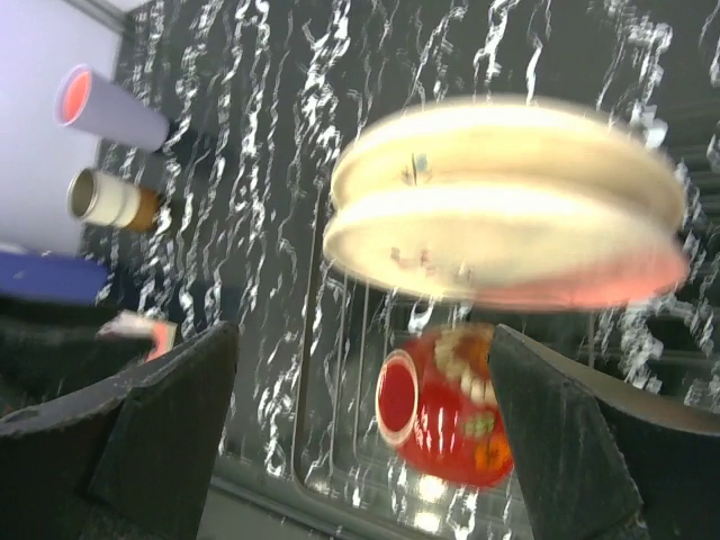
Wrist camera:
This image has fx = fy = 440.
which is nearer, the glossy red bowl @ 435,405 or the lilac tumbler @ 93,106 The glossy red bowl
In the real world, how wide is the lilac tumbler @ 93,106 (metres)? Roughly 0.073 m
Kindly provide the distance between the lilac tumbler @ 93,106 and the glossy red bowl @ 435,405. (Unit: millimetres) Roughly 598 mm
